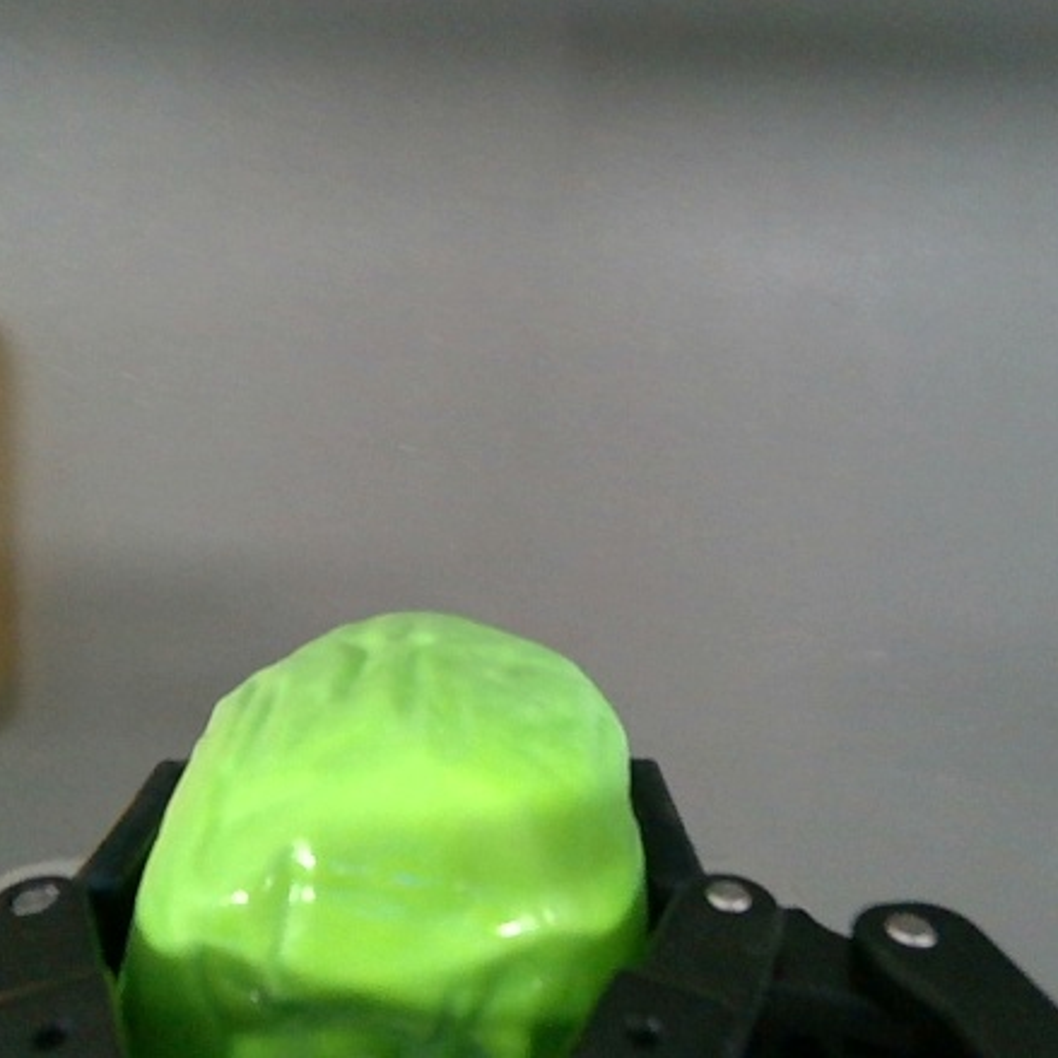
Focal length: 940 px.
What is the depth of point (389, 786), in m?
0.11
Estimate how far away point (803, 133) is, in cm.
49.4
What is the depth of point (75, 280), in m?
0.53
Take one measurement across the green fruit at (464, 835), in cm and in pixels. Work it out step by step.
Physical size ≈ 6.2 cm
Opposite edges: (157, 835), (637, 835)
Size in pixels = 637 − 157 = 480 px
